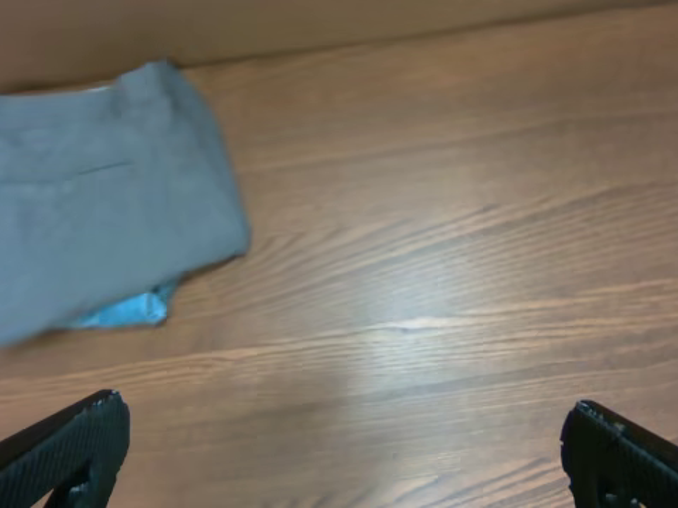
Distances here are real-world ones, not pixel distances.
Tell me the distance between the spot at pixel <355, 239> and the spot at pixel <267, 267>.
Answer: 4.2 inches
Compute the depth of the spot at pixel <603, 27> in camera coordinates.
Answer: 24.1 inches
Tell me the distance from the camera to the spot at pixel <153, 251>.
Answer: 18.8 inches
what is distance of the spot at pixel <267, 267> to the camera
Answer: 21.2 inches
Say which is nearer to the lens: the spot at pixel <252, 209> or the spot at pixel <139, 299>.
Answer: the spot at pixel <139, 299>
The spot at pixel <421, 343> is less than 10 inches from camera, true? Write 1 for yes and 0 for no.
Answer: 0
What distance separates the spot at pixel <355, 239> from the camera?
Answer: 21.4 inches
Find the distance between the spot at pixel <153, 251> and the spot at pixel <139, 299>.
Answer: 2.1 inches
